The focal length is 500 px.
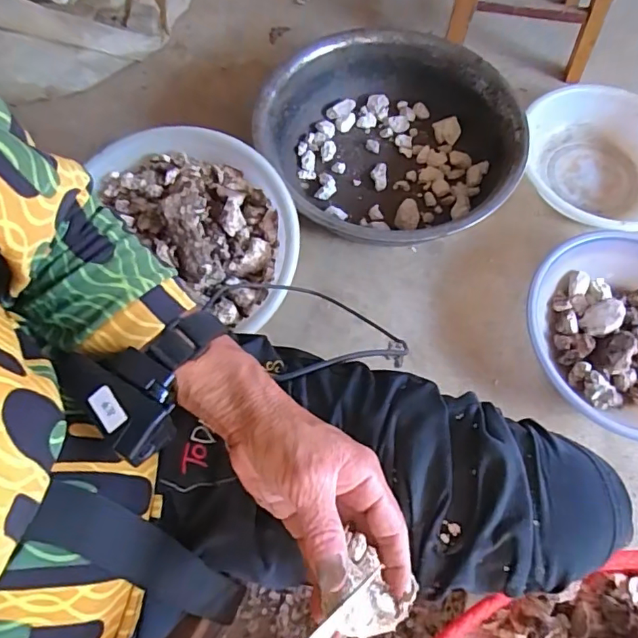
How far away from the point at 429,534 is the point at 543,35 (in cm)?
97.4

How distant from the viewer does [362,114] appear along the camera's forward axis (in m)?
0.951

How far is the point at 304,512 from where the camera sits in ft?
0.975

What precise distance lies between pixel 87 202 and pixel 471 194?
0.700m

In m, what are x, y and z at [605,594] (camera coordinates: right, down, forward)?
(0.218, 0.206, 0.386)

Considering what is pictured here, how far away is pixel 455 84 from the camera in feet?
2.874

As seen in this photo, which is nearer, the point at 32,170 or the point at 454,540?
the point at 32,170

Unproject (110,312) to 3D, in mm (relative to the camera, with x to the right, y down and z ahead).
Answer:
(-124, -7, 325)

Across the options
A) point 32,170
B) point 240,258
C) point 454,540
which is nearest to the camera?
point 32,170

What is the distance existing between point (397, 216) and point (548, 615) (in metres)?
0.615

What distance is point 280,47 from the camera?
1.036 metres

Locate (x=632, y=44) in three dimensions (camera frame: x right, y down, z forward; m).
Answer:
(0.693, -0.608, 0.973)

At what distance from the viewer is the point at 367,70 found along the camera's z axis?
923 millimetres

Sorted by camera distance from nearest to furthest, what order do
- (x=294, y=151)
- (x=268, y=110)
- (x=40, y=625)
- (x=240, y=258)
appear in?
(x=40, y=625) < (x=240, y=258) < (x=268, y=110) < (x=294, y=151)

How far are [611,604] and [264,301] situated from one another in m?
0.491

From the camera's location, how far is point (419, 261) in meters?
0.851

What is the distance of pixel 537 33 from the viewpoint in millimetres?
893

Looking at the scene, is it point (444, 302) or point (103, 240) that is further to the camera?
point (444, 302)

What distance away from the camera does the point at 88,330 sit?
329 millimetres

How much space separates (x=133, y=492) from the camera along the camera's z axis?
1.106 feet

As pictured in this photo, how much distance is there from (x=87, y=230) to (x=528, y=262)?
71.0cm

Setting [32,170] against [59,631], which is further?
[59,631]

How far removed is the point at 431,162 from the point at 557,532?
0.729m
